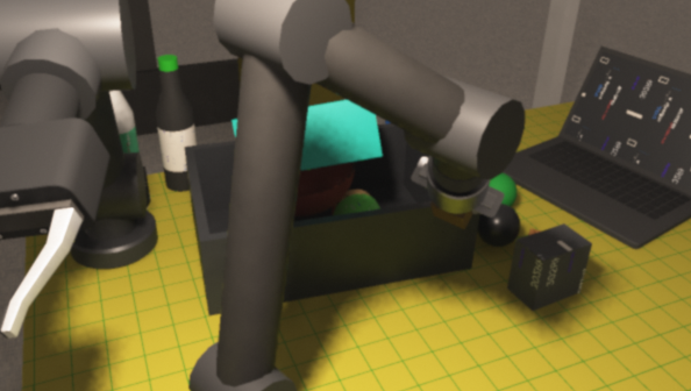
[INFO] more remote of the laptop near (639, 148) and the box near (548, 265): laptop
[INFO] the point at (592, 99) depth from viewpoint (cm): 125.0
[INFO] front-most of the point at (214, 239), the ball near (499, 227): point at (214, 239)
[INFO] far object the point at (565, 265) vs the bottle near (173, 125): bottle near (173, 125)
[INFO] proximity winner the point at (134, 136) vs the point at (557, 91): point at (134, 136)
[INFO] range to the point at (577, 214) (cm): 105.7
